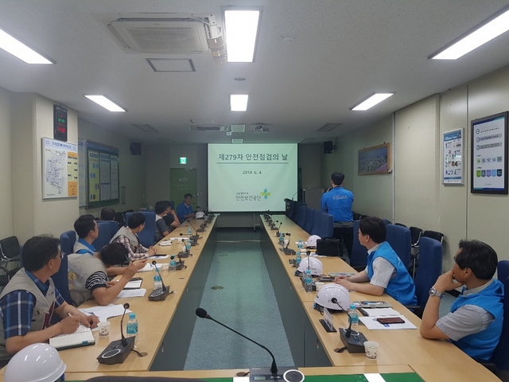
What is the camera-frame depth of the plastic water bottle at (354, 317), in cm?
165.0
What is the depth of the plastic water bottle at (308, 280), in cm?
238.5
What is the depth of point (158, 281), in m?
2.475
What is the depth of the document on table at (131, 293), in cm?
236.7
